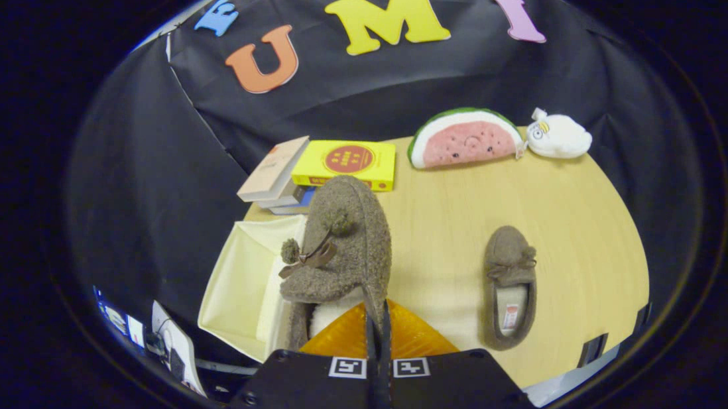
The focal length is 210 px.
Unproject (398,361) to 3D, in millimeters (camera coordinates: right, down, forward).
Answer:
(11, 68, 58)

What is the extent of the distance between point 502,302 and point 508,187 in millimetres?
309

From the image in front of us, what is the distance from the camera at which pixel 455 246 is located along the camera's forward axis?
1.194 ft

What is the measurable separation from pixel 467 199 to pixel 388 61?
22.98 inches

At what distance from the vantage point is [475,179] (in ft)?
1.491

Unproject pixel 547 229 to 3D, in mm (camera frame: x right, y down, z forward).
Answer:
(354, 56, 299)

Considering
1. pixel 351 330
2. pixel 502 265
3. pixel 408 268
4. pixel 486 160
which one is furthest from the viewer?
pixel 486 160

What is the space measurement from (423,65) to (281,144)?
59.9 cm

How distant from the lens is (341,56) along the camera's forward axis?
0.573 m

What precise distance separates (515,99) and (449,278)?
76.3 centimetres

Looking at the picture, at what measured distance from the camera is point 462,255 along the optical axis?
1.133 ft

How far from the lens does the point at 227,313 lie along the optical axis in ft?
0.957

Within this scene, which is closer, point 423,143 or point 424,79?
point 423,143

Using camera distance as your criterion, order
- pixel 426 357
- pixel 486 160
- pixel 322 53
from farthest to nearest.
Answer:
1. pixel 322 53
2. pixel 486 160
3. pixel 426 357

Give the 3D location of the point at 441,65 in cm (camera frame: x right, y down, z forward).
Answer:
(24.3, -54.2, 53.7)

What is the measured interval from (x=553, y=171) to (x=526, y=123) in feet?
1.297

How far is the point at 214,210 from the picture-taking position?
2.886 feet

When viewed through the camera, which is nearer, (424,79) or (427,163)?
(427,163)

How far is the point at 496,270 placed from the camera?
0.246 meters

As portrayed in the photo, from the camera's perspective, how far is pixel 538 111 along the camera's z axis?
413 mm

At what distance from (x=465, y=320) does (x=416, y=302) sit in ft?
0.298

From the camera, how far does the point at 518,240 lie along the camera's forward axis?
266 millimetres
